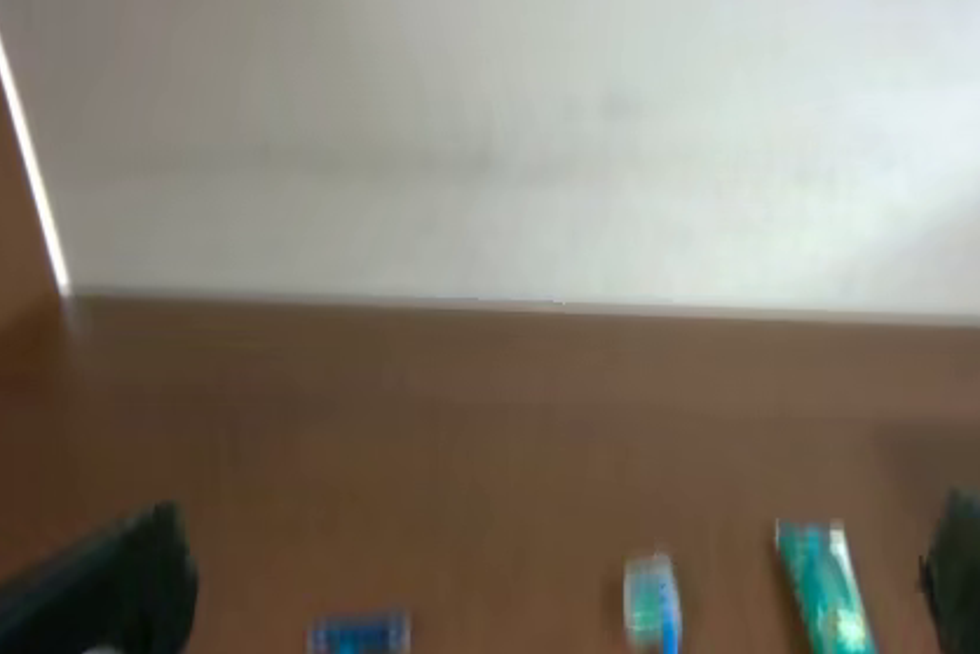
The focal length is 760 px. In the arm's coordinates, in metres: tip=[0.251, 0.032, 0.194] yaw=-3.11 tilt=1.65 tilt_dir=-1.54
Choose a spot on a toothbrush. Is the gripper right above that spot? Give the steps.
Toothbrush: pixel (650, 594)
Going straight down, the gripper lands: below the image
Offset right in the image ≈ 0.037 m
Offset up in the image ≈ 0.193 m
Image right, in the arm's axes = (cos(yaw), sin(yaw)) = (cos(-3.11), sin(-3.11)) = (-1.000, -0.032)
Image up, in the arm's axes = (-sin(yaw), cos(yaw)) = (0.032, -1.000)
Move = offset right × image right + offset up × image up = 0.037 × (-1.000, -0.032) + 0.193 × (0.032, -1.000) = (-0.031, -0.194) m
New position = tip + move = (0.251, 0.032) + (-0.031, -0.194) = (0.220, -0.162) m
Distance to move = √((-0.031)² + (-0.194)²) = 0.196 m
Lined up (within 0.02 m)? 0.196 ≥ 0.02, so no
